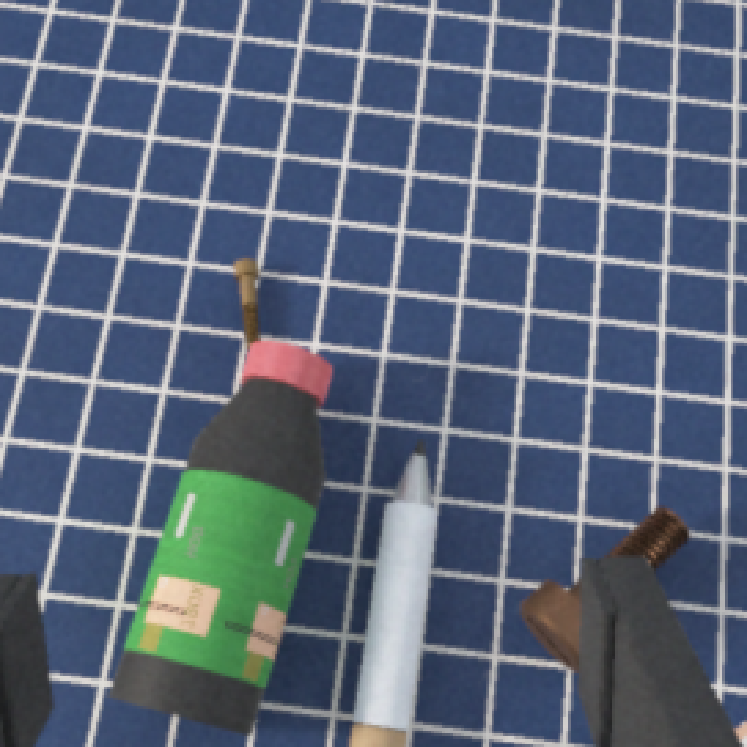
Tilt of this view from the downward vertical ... 20°
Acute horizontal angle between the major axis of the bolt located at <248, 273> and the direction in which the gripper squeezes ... 84°
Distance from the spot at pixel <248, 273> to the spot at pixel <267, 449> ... 0.088 metres
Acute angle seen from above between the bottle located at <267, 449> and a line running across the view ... 75°
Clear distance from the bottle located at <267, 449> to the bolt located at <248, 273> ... 0.011 metres
